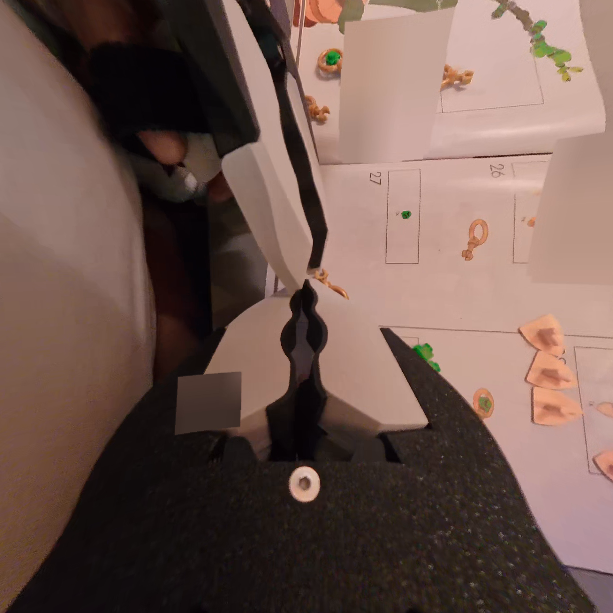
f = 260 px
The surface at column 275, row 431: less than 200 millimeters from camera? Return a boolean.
True
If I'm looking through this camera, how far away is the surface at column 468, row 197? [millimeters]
It's about 143 millimeters away.
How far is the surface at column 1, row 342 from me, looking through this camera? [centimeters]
6.8 centimeters.
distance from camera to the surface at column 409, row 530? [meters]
Maybe 0.044 meters.
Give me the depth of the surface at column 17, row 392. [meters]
Roughly 0.071 meters from the viewpoint.
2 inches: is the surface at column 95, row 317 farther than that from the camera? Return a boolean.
True
